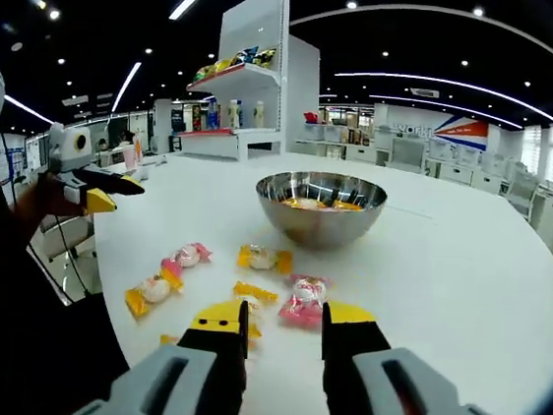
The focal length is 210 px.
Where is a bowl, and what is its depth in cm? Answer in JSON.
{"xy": [311, 228], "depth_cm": 24.3}
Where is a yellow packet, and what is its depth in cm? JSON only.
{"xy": [254, 256], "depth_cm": 25.8}
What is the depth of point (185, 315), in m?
0.178
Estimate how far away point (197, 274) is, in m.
0.243
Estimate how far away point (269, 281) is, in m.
0.241
